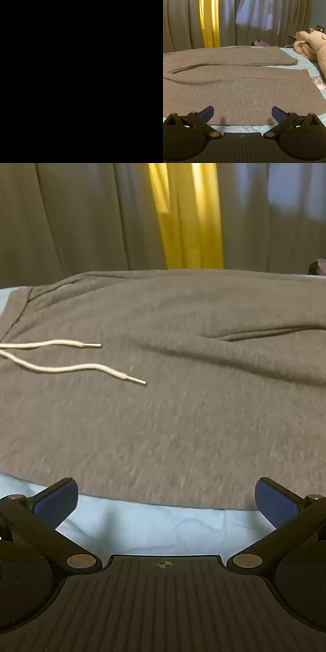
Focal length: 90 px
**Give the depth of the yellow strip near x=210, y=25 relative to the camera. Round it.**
94 cm

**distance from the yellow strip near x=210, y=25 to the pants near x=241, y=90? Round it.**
108 cm

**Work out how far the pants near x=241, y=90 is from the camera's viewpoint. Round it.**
26 cm

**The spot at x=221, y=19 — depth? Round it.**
90 cm

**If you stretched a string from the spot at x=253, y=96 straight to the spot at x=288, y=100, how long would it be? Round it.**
10 cm

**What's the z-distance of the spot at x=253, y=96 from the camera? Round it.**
24 cm

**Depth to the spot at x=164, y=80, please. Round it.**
26 cm

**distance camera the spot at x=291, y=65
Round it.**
40 cm

